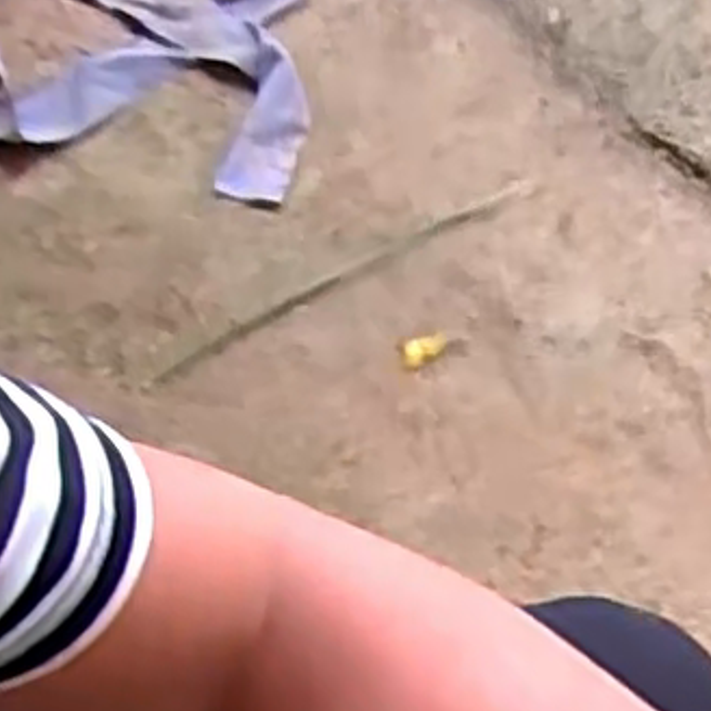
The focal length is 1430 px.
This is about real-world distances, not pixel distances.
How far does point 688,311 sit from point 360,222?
234 millimetres

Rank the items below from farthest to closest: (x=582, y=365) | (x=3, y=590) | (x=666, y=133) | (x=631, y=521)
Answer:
(x=666, y=133)
(x=582, y=365)
(x=631, y=521)
(x=3, y=590)

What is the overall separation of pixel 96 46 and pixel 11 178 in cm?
13.4

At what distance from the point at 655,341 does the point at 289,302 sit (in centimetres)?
24.8

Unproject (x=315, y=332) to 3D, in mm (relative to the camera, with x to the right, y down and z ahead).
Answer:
(-26, -14, 931)

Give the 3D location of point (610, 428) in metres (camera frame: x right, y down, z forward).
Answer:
(0.164, 0.047, 0.925)

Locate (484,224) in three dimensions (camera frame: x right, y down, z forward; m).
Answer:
(0.090, -0.091, 1.014)

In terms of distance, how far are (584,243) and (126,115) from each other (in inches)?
13.42

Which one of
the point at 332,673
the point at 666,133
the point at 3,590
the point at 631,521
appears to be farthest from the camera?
the point at 666,133

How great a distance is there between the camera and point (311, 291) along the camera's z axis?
95.3cm

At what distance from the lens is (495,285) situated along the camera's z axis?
3.219 ft

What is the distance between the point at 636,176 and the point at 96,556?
0.816 m

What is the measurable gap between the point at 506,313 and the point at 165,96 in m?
0.306

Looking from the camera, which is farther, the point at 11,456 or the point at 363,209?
the point at 363,209

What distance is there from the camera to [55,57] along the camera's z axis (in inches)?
42.47

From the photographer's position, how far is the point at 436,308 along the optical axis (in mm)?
990

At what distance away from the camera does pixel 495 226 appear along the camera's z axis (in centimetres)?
101.1

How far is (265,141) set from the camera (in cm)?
104.1

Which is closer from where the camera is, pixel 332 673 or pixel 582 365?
pixel 332 673

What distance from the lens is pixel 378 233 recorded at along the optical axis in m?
1.013

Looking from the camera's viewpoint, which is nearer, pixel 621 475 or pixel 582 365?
pixel 621 475

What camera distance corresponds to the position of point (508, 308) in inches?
37.94

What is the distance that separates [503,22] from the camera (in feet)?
3.693
